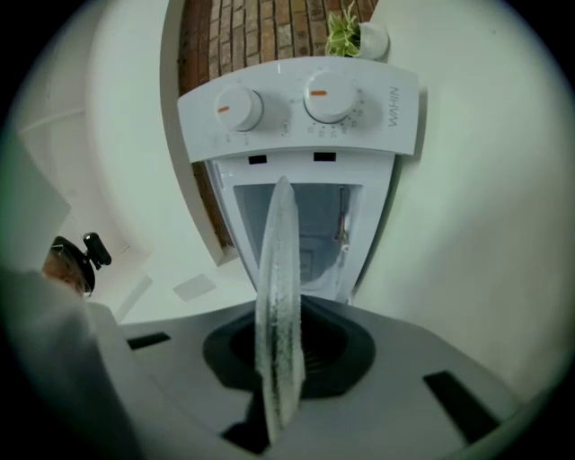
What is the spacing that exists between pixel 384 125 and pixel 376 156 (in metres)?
0.04

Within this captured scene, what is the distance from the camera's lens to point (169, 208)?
53.6 centimetres

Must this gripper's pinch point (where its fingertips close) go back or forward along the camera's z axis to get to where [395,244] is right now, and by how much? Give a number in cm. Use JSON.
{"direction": "forward", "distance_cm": 4.0}

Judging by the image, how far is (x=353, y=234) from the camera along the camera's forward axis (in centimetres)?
19.5

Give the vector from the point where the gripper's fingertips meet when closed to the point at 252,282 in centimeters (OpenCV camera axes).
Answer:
(-8.5, 7.8, 20.9)

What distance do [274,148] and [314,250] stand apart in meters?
0.42

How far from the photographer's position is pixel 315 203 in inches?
17.69

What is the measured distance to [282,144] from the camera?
4.27 inches

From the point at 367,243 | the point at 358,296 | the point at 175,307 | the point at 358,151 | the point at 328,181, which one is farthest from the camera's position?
the point at 175,307

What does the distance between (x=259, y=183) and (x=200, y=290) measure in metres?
0.88

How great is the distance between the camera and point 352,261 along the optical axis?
225 millimetres

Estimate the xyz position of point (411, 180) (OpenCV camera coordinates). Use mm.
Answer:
(132, -54, 114)

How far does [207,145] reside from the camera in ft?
0.38

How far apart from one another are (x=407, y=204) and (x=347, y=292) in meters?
0.23

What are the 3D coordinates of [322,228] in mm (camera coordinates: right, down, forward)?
(123, -4, 501)

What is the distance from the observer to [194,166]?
548 millimetres

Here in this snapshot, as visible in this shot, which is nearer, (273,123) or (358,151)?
(273,123)

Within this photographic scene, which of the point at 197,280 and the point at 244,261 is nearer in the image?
the point at 244,261

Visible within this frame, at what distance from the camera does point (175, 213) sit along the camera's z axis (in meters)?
0.54

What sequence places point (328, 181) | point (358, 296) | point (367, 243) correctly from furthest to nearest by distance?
point (358, 296)
point (367, 243)
point (328, 181)

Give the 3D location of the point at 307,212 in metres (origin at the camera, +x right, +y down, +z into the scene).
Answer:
(0.062, -0.061, 0.474)

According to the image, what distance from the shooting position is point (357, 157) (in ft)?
0.41

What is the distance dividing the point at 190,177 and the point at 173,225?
0.30 m

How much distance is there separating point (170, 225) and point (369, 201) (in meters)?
0.88

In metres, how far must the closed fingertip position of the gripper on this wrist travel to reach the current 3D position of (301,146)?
0.13

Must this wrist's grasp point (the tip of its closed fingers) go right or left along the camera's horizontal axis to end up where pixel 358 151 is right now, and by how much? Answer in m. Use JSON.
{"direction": "right", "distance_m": 0.076}

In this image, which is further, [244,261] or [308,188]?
[308,188]
